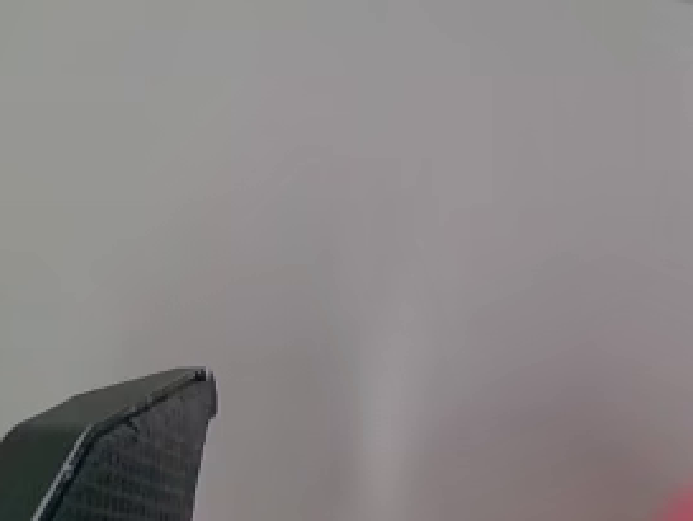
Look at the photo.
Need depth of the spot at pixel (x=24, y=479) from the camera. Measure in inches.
~2.8 inches
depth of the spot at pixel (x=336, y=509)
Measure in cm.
~15.0 centimeters
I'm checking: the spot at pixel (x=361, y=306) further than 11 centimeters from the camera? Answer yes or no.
yes
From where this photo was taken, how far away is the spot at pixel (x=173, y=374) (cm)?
~9.6 centimeters
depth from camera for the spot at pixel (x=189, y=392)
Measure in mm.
~94 millimeters
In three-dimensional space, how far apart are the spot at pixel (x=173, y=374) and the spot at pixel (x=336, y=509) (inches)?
~2.4 inches
